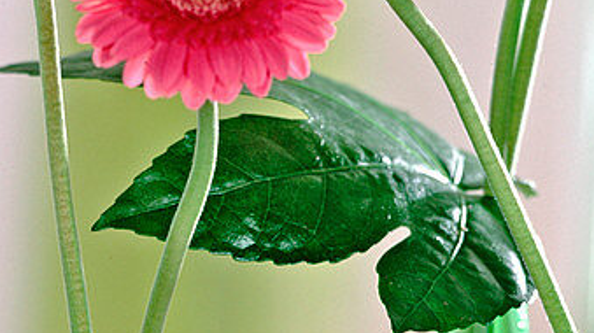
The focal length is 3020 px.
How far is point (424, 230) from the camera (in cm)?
97.8
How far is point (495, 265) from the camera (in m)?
0.98
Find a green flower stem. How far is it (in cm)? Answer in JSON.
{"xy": [56, 111], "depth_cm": 95.6}
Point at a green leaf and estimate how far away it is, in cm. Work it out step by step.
Position in the image: (344, 204)
Edges: (162, 153), (517, 253)
Apparent size = √((517 - 162)² + (253 - 153)²) = 369 px
Actual size ≈ 11.9 cm
Distance = focal length · actual size / apparent size = 3020 · 11.9 / 369 = 97.4 cm
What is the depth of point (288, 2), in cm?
88.5
